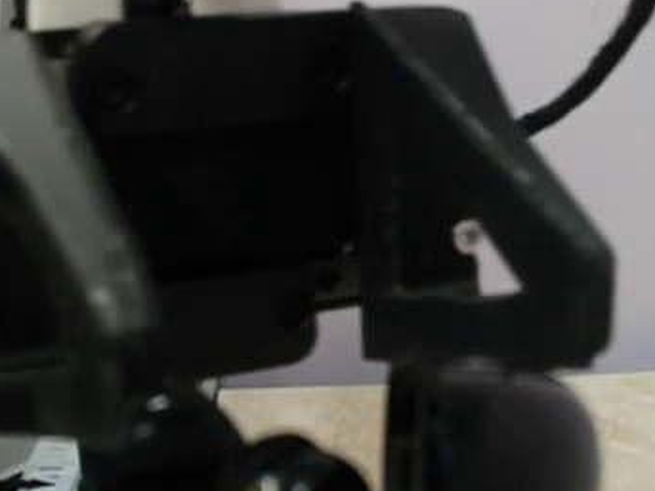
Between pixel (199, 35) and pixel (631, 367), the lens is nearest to pixel (199, 35).
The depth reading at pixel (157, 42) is 16.1 cm.
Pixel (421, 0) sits 75.7 cm from the camera.
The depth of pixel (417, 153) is 16.6 cm.
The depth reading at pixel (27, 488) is 66.0 cm.
